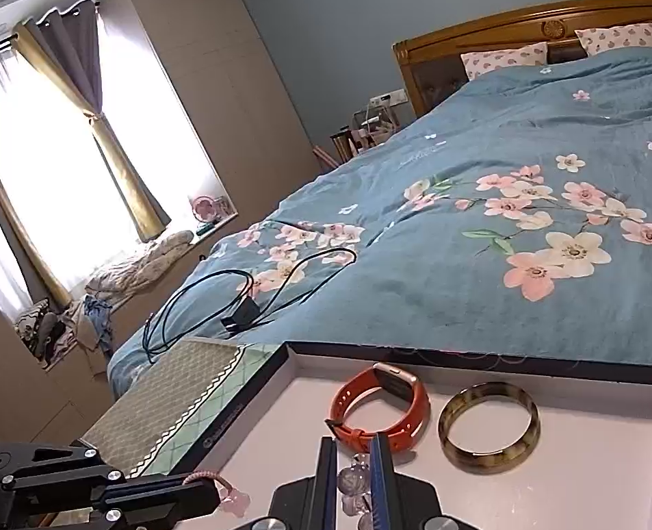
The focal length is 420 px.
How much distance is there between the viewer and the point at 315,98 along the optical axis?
2787 millimetres

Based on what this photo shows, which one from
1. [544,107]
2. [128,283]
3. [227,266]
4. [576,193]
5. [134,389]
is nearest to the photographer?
[134,389]

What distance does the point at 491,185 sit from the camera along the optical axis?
0.681m

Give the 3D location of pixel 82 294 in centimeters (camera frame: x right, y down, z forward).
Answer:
(-140.3, 10.6, 213.5)

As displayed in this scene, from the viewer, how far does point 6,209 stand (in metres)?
1.832

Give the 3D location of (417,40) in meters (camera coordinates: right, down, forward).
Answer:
(0.480, -1.287, 2.085)

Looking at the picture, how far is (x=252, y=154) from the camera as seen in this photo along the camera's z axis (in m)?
2.659

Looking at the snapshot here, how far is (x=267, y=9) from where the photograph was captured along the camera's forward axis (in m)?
2.555

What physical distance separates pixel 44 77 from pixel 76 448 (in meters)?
2.748

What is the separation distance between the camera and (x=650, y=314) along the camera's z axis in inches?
12.71

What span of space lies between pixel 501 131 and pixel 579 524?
1.025 metres

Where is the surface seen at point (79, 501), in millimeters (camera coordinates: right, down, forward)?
(-125, 109, 157)

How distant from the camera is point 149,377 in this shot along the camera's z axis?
494 millimetres

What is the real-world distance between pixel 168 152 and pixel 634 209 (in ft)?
8.470

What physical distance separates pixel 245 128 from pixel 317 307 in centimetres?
230.3

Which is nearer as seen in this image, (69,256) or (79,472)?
(79,472)

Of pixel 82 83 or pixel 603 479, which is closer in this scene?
pixel 603 479

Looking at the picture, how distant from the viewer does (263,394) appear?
1.102ft

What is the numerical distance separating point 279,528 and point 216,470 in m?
0.253

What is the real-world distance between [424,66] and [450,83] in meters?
0.188

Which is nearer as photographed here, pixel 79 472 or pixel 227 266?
pixel 79 472

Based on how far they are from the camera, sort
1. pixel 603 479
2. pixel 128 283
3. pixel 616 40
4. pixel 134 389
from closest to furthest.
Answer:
pixel 603 479, pixel 134 389, pixel 616 40, pixel 128 283

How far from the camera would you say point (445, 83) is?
2.066m
